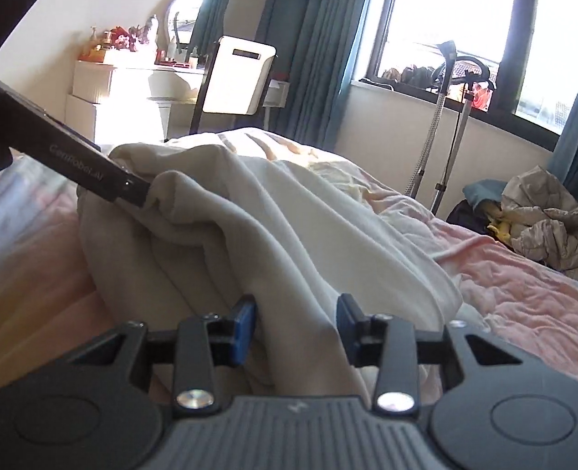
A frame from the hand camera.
Q1. Calculate the distance from point (54,426) to point (43,90). Measure in meters.
A1. 1.573

Q2. In this image, which is closer: point (43,90) or point (231,8)?
A2. point (43,90)

Q3. Point (386,84) from point (521,201), distance (meters)?
A3. 1.055

Q4. Give me the range from the camera to point (463,98). Measure in meters.
A4. 1.156

Q5. What depth does the camera see point (386,84) at (meters)?
A5. 1.768

Q6. At what distance from the camera does point (56,153) appear (meters)?
A6. 0.139

Q7. For the log: distance between point (56,153) and point (231,8) (meters)?
A7. 1.985

